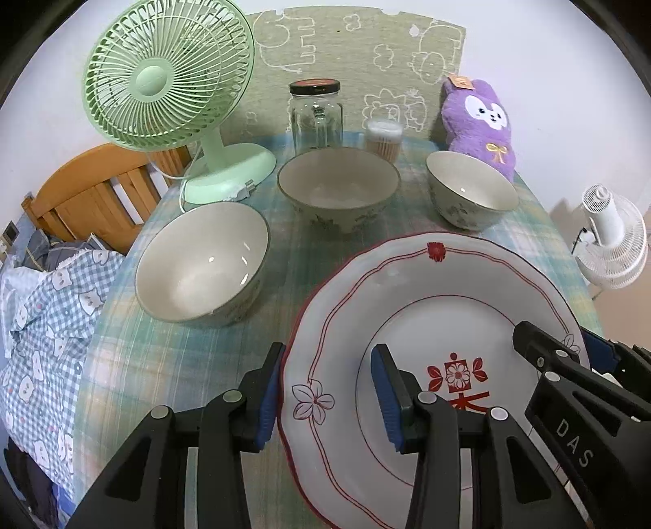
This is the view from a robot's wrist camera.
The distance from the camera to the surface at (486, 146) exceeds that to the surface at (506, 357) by 17.3cm.
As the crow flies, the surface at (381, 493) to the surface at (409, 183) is 37.0cm.
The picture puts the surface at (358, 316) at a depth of 12.5cm.
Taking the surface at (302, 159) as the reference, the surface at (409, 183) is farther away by 7.9cm.
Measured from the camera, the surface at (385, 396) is 8.5cm away.
